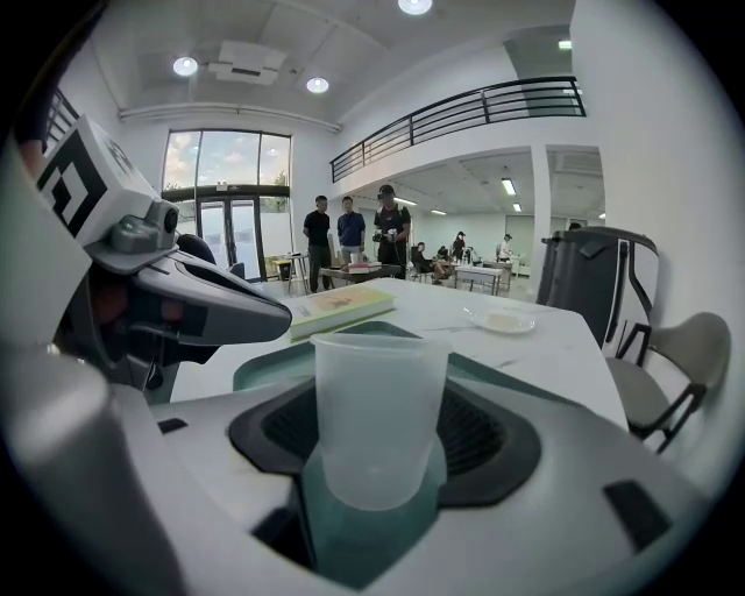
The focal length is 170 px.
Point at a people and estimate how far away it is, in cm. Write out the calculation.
Location: (391, 220)
Edges: (377, 229), (409, 233)
Apparent span = √((409 - 377)² + (233 - 229)²) = 32 px
True span ≈ 39.7 cm
Depth = focal length · true span / apparent span = 170 · 39.7 / 32 = 210.9 cm
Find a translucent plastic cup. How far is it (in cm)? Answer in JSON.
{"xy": [378, 388], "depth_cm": 5.9}
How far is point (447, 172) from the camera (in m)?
3.197
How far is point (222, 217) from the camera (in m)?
3.431
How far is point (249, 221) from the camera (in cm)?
396.5
